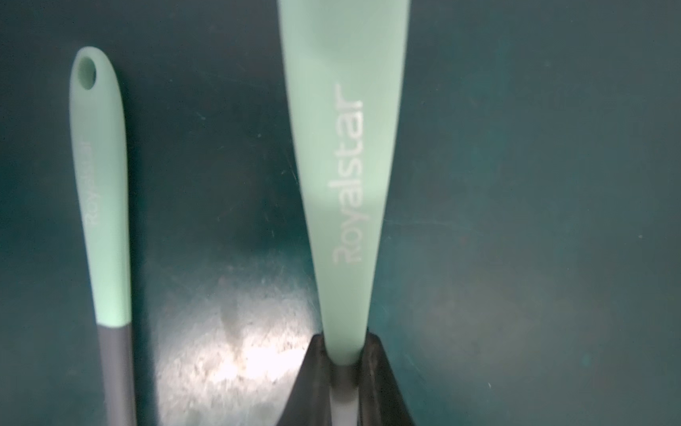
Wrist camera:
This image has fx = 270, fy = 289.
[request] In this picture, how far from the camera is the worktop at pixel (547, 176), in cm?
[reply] 17.8 cm
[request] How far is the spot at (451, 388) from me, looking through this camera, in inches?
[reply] 7.1 in
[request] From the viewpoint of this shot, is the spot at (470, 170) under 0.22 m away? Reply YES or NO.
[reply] YES
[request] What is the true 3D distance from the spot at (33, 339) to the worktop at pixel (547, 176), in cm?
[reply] 29.6 cm
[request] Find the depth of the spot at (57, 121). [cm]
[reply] 11.8 cm
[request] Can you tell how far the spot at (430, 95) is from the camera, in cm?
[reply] 15.4 cm
